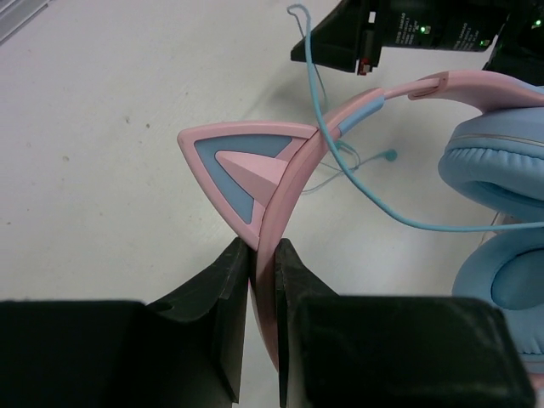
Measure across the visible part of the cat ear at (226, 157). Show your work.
True size ≈ 4.2 cm
Edge pixels: (179, 134), (278, 184)
Apparent size = √((278 - 179)² + (184 - 134)²) = 111 px
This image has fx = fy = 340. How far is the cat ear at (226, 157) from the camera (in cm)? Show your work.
Depth = focal length × true size / apparent size = 340 × 4.2 / 111 = 12.9 cm
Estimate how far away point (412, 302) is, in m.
0.035
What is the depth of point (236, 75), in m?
0.479
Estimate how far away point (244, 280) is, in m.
0.124
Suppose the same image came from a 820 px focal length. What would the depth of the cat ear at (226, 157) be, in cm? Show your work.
Depth = focal length × true size / apparent size = 820 × 4.2 / 111 = 31.0 cm
